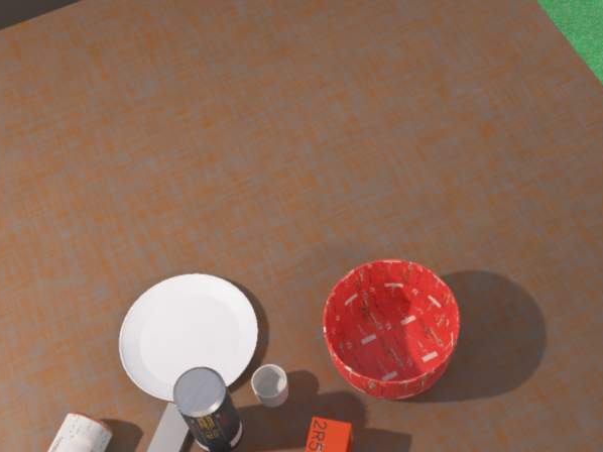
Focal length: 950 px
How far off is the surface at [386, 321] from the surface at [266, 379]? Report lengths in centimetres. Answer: 15.6 centimeters
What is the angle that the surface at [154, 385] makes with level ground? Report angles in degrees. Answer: 23°
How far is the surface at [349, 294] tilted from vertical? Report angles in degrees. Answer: 6°
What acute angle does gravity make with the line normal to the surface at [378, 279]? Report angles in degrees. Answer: 84°
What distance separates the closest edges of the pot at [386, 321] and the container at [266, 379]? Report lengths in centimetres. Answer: 5.4 centimeters
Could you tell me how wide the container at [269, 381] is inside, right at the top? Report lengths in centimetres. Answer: 3.6 centimeters
